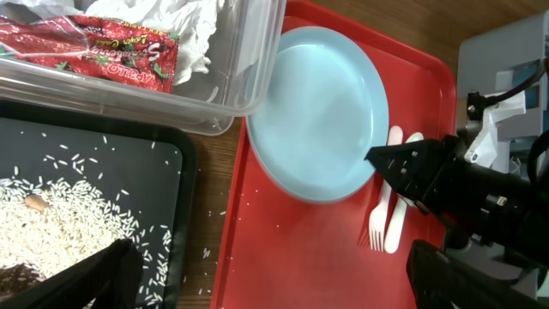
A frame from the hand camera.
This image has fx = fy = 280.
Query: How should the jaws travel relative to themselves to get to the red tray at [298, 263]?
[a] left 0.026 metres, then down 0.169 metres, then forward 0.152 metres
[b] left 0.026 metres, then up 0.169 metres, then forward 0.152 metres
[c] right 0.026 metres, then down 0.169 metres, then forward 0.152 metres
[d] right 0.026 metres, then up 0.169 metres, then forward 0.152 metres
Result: [c] right 0.026 metres, then down 0.169 metres, then forward 0.152 metres
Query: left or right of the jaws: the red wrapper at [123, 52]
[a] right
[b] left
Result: [b] left
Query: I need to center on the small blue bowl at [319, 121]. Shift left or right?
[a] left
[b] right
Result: [b] right
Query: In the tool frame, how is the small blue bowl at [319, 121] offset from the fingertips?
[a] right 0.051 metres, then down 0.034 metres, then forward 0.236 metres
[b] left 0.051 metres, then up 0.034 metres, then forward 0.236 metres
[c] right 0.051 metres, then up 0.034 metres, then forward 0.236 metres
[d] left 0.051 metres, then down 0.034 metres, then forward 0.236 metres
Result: [a] right 0.051 metres, then down 0.034 metres, then forward 0.236 metres
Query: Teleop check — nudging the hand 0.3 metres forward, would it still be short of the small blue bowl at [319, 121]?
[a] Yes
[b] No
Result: [b] No
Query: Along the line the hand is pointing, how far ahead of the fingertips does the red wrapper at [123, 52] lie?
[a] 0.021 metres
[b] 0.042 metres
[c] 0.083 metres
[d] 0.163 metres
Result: [d] 0.163 metres
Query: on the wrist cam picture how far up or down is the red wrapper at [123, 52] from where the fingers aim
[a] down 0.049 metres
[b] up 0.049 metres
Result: [b] up 0.049 metres
